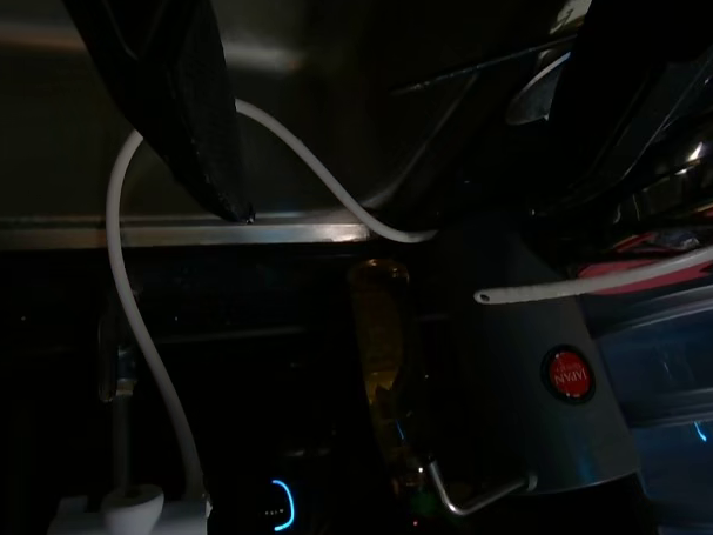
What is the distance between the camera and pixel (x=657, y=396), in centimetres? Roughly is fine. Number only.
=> 49
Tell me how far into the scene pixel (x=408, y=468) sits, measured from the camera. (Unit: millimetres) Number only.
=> 457
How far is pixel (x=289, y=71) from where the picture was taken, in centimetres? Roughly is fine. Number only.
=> 49
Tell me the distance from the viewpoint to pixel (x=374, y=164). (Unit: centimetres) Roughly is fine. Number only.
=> 44
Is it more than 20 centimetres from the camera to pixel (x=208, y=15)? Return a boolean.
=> false
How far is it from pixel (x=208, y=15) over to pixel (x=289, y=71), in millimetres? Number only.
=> 448
